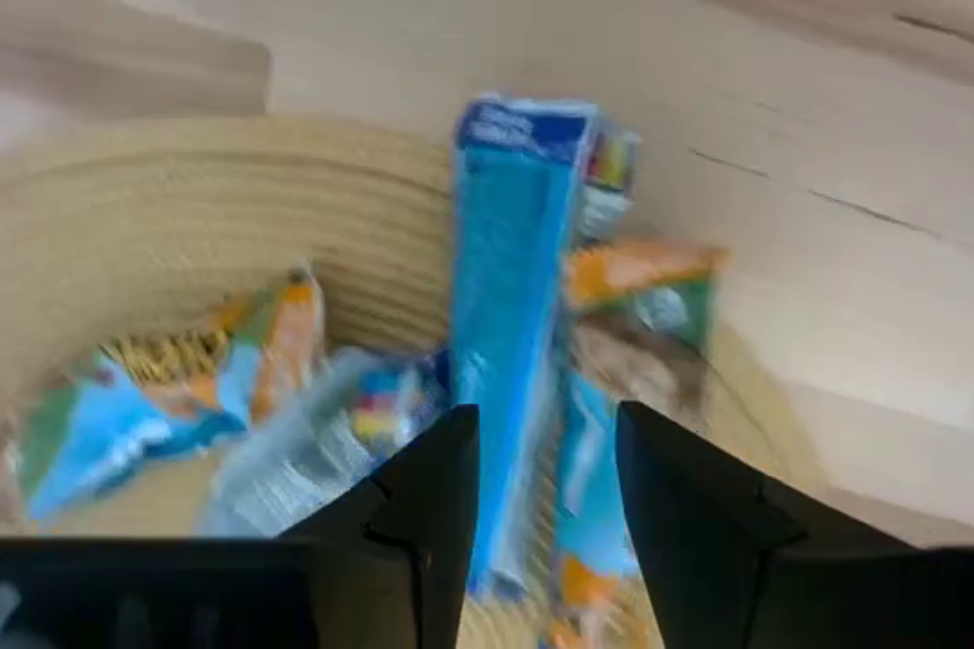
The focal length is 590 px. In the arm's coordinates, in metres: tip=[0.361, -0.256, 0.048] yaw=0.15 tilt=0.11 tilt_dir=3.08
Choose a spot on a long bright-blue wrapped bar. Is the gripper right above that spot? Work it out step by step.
Long bright-blue wrapped bar: at (509, 309)
Spot straight below the gripper: (555, 379)
Gap right in the image ≈ -0.010 m
Gap up in the image ≈ 0.017 m
Image right, in the arm's axes = (cos(yaw), sin(yaw)) = (cos(0.15), sin(0.15)) = (0.989, 0.149)
Image up, in the arm's axes = (-sin(yaw), cos(yaw)) = (-0.149, 0.989)
Move = gap right × image right + gap up × image up = -0.010 × (0.989, 0.149) + 0.017 × (-0.149, 0.989) = (-0.012, 0.015) m
Goal = tip + move = (0.361, -0.256) + (-0.012, 0.015) = (0.349, -0.241) m
Distance to move = √((-0.012)² + 0.015²) = 0.019 m
Lined up (within 0.02 m)? 0.019 < 0.02, so yes
